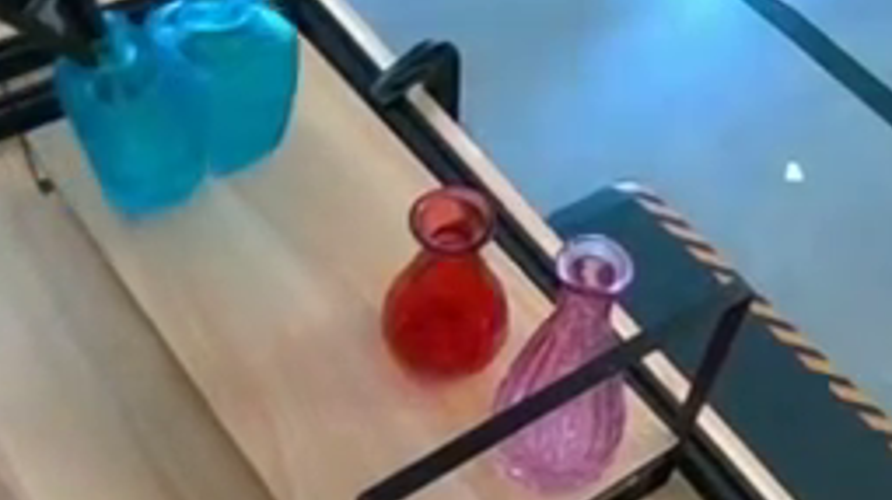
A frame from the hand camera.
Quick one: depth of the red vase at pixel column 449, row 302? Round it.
around 0.58 metres
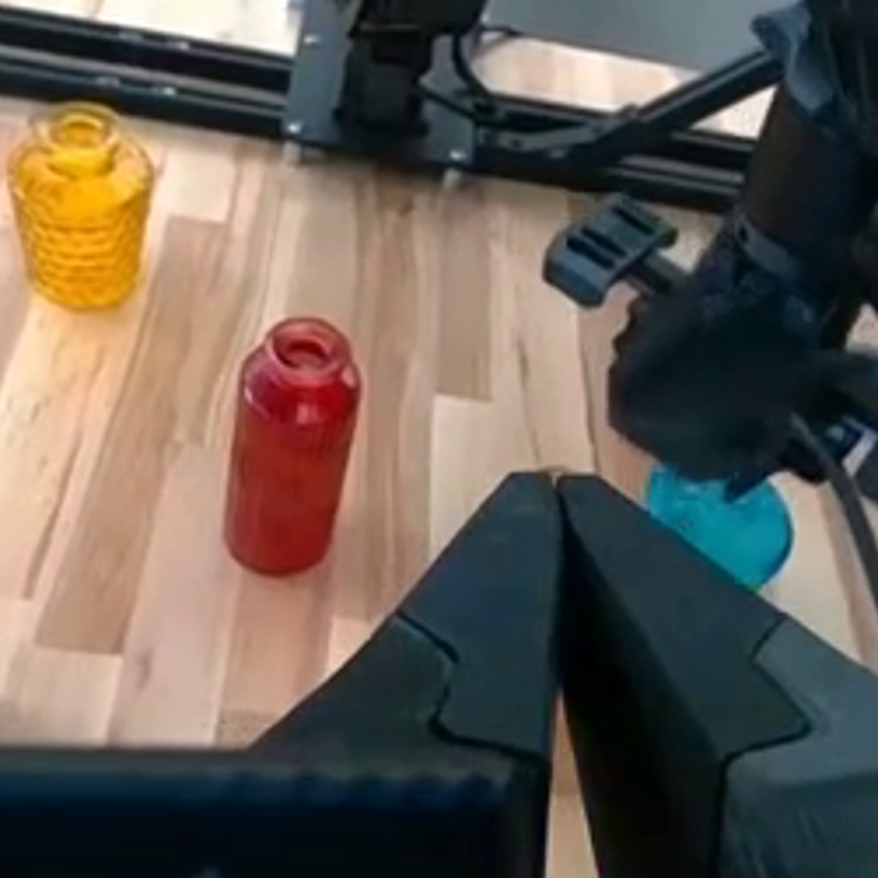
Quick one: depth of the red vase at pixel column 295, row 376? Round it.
around 0.46 metres
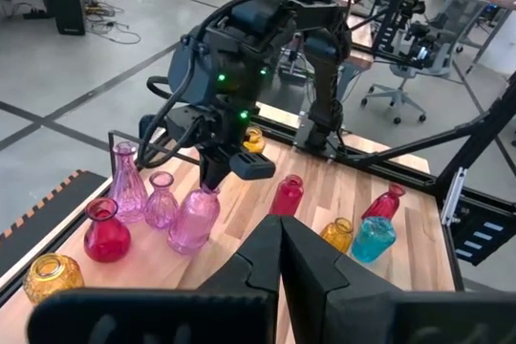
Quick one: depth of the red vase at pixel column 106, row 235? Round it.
around 0.46 metres
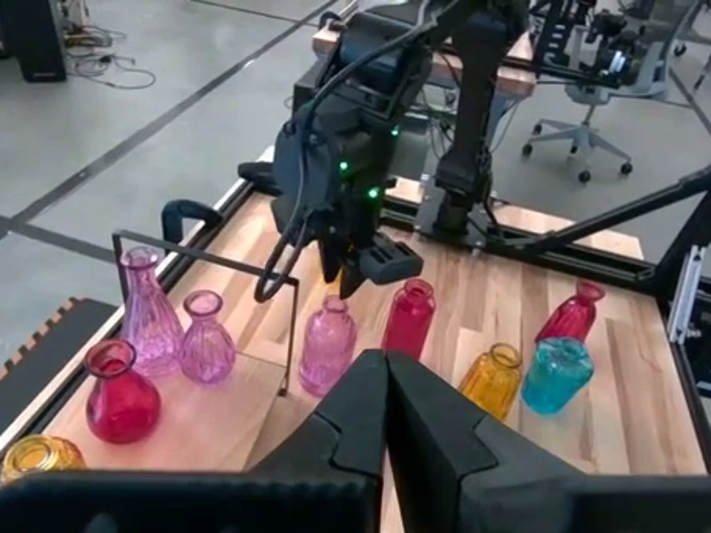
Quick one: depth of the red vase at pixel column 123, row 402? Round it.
around 0.46 metres
